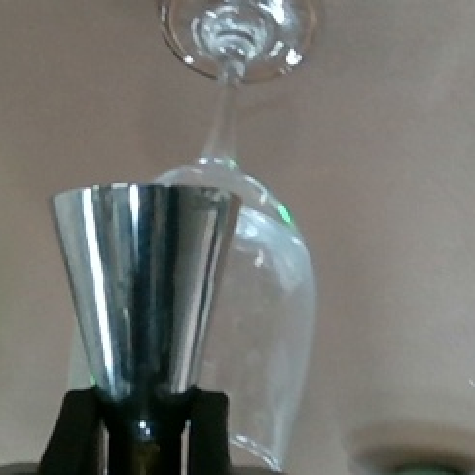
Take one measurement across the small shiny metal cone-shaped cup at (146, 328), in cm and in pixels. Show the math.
True size ≈ 4.8 cm
Opposite edges: (146, 185), (146, 433)
Apparent size = 433 − 185 = 248 px
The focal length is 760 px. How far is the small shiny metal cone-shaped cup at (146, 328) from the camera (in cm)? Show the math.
Depth = focal length × true size ÷ apparent size = 760 × 4.8 ÷ 248 = 14.7 cm
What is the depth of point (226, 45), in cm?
33.8
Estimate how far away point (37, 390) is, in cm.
70.7
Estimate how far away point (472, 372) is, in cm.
56.1
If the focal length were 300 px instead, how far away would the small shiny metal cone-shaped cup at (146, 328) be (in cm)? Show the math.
Depth = focal length × true size ÷ apparent size = 300 × 4.8 ÷ 248 = 5.8 cm
